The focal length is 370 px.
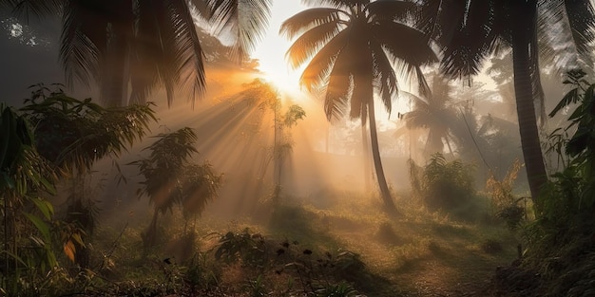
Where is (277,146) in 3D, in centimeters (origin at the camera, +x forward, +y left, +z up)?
(1955, 107, 10)

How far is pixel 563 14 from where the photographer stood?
9836mm

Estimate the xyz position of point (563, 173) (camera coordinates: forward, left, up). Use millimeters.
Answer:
(4840, -3453, -321)

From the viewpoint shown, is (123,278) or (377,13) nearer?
(123,278)

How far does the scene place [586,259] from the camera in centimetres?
397

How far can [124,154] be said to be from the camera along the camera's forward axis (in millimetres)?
21125

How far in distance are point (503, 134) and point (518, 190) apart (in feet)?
41.1

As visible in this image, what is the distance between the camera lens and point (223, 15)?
8500 millimetres

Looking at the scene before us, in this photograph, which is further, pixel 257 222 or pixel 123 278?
pixel 257 222

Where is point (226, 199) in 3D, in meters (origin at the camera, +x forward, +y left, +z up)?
(19.00, 3.61, -2.62)

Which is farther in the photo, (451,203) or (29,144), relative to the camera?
(451,203)

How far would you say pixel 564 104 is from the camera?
5.53m

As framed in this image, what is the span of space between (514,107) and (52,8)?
1496 inches

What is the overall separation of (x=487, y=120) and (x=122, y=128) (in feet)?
135

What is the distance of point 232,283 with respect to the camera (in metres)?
6.19

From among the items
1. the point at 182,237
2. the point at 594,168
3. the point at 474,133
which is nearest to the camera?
the point at 594,168

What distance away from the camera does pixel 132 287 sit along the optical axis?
13.5ft

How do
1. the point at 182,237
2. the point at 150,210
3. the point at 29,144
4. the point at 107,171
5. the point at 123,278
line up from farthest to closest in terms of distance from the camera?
1. the point at 107,171
2. the point at 150,210
3. the point at 182,237
4. the point at 123,278
5. the point at 29,144

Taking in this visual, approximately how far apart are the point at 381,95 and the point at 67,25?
12.3m

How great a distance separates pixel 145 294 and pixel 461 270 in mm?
6512

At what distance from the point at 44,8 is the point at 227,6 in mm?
4409

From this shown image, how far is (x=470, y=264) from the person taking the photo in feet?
27.4

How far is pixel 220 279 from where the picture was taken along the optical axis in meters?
6.12
